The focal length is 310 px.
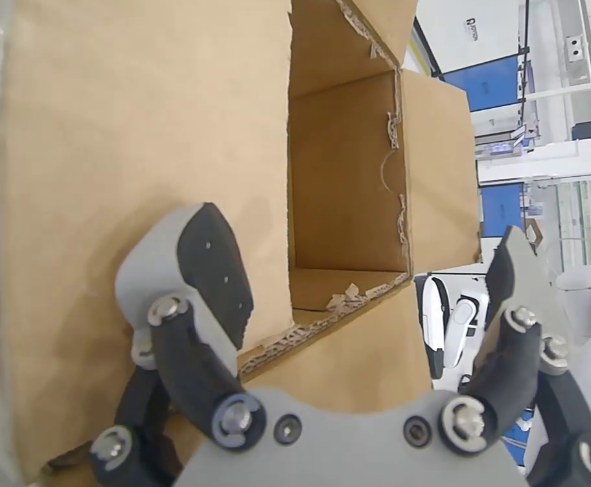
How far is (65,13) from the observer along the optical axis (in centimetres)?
9.2

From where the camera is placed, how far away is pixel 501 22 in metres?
2.50

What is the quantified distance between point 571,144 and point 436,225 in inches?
289.36

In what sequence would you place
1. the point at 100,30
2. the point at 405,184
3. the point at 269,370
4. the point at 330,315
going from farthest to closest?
the point at 405,184
the point at 330,315
the point at 269,370
the point at 100,30

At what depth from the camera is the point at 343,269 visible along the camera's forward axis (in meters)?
0.36

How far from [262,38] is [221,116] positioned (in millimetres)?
53

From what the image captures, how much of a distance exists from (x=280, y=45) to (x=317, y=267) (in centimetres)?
25.9

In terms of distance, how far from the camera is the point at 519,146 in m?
5.40

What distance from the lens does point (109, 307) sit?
0.11m

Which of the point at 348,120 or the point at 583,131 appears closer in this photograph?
the point at 348,120

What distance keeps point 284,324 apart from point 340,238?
199mm

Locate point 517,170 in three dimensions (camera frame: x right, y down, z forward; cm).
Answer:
(467.9, -152.3, 577.1)

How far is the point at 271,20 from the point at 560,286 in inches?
19.39

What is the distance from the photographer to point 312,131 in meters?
0.37

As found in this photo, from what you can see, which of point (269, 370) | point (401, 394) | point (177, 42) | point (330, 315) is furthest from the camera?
point (401, 394)

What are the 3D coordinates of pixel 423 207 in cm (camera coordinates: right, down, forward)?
(13.9, -3.9, 32.0)

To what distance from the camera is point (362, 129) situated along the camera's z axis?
33.0cm

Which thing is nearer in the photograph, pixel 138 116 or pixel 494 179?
pixel 138 116

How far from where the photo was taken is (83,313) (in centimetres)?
10.3

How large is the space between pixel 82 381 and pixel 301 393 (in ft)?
0.31

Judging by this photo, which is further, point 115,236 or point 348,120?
point 348,120

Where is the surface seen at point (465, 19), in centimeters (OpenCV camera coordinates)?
(160.4, -216.2, 252.9)

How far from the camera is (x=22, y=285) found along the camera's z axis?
91mm
